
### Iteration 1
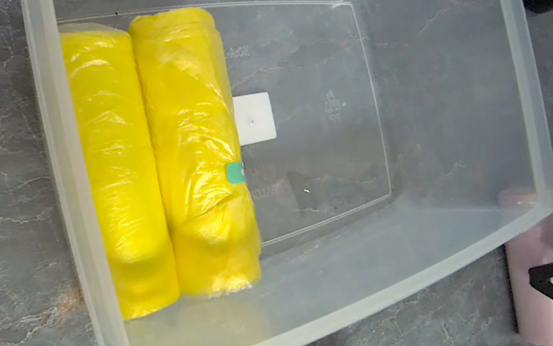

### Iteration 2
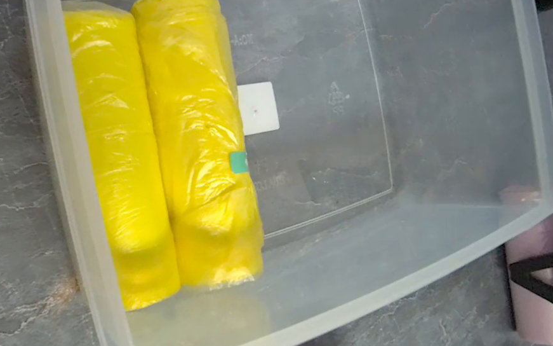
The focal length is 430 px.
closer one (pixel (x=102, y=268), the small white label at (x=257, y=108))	Pixel (x=102, y=268).
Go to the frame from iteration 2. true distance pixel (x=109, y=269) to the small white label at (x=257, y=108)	18.2cm.
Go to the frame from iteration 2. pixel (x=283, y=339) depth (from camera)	17.9cm.
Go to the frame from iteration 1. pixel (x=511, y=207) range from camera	32.8cm.
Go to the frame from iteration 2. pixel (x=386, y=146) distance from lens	37.4cm.
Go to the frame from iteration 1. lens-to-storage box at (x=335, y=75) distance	35.4cm.
